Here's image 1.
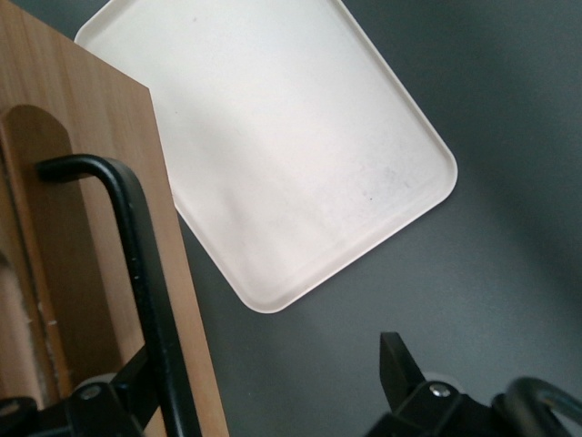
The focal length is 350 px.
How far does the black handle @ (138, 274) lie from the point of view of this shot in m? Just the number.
0.12
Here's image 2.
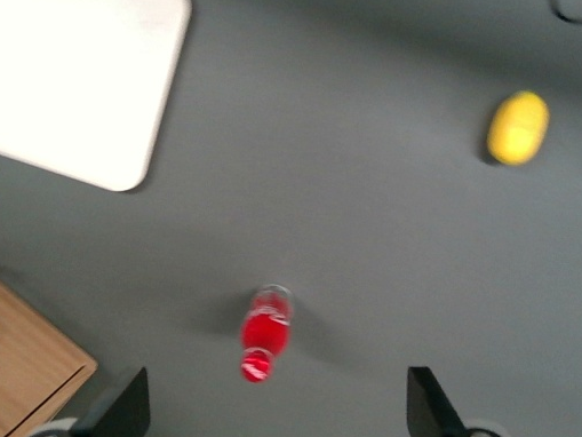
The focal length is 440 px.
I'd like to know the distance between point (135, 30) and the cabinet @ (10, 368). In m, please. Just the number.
0.43
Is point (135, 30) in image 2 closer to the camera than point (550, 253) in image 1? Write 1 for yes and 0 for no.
0
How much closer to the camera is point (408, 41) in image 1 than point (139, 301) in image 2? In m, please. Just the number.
0.26
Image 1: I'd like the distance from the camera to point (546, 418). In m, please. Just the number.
0.08
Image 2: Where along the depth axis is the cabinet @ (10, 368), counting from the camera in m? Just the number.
0.51
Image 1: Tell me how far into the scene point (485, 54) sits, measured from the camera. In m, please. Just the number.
0.34
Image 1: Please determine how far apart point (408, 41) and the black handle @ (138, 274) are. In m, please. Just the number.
0.35
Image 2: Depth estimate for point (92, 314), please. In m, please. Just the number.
0.61
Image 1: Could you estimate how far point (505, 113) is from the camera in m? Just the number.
0.35
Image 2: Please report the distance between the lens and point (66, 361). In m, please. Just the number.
0.58
